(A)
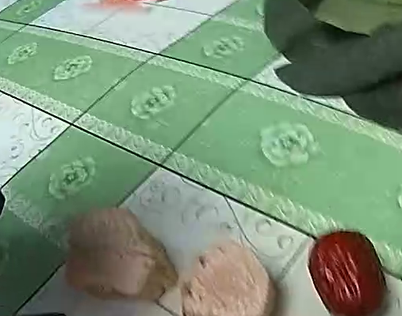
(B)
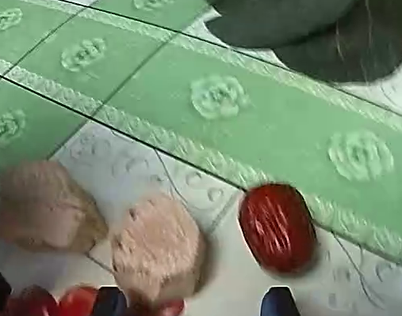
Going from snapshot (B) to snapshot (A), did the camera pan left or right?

left

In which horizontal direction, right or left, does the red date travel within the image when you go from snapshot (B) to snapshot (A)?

right

